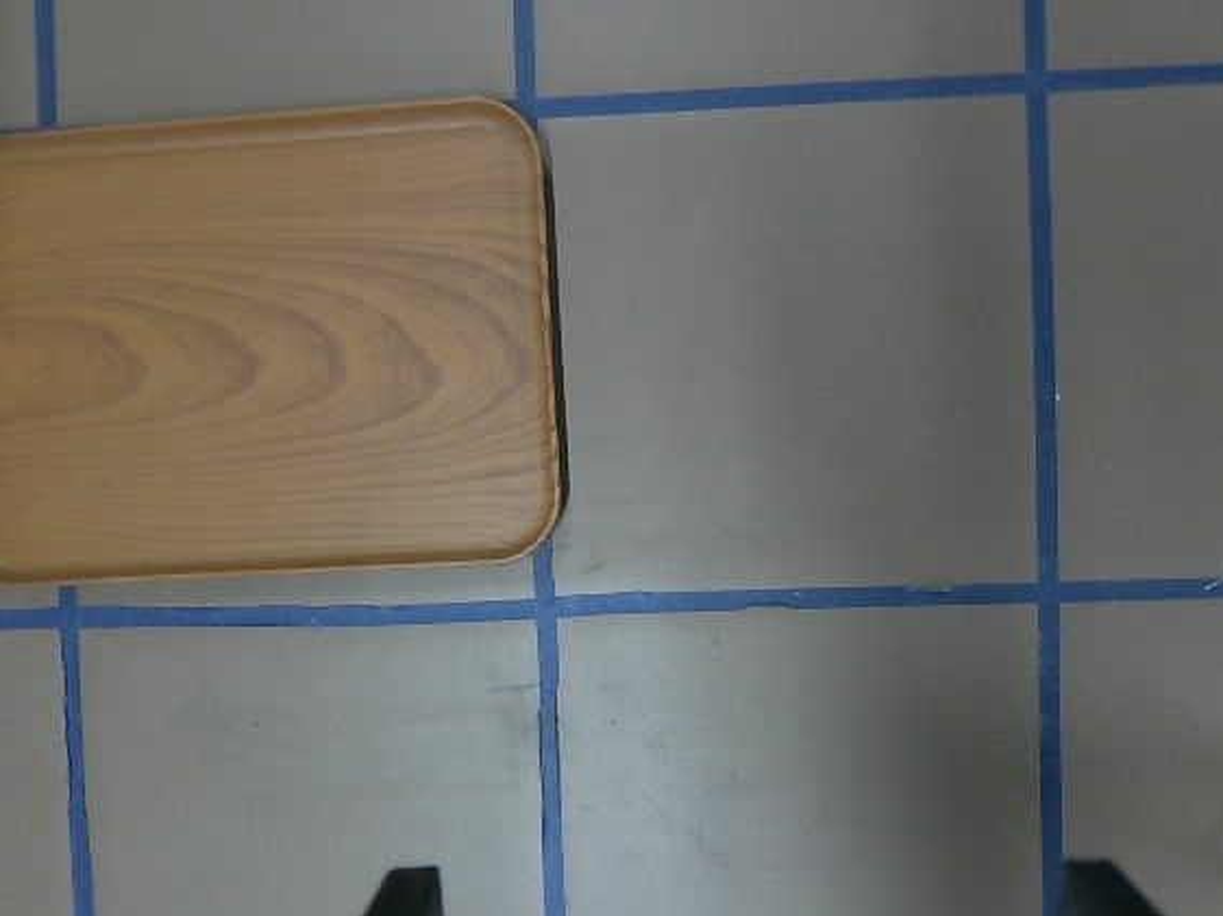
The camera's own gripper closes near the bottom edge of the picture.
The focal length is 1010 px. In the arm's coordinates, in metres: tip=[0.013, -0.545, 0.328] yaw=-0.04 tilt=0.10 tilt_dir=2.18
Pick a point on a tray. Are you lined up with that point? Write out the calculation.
Tray: at (260, 336)
Going straight down, the gripper lands at: (734, 627)
Error right in the picture ≈ -0.230 m
Error up in the picture ≈ 0.143 m
Picture right, in the arm's axes = (cos(yaw), sin(yaw)) = (cos(-0.04), sin(-0.04)) = (0.999, -0.040)
Picture up, in the arm's axes = (-sin(yaw), cos(yaw)) = (0.040, 0.999)
Move = error right · picture right + error up · picture up = -0.230 · (0.999, -0.040) + 0.143 · (0.040, 0.999) = (-0.224, 0.152) m
New position = tip + move = (0.013, -0.545) + (-0.224, 0.152) = (-0.211, -0.393) m
Distance to move = √((-0.224)² + 0.152²) = 0.271 m
Lined up (within 0.02 m)? 0.271 ≥ 0.02, so no
